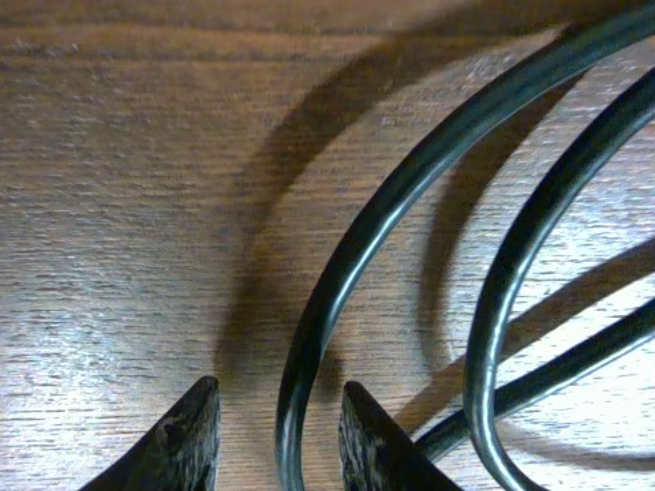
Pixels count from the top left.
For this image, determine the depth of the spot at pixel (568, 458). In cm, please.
12.1 centimeters, roughly.
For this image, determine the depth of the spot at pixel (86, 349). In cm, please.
9.3 centimeters, roughly.
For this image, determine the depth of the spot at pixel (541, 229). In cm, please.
7.7 centimeters, roughly.
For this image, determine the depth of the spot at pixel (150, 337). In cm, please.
9.3 centimeters, roughly.
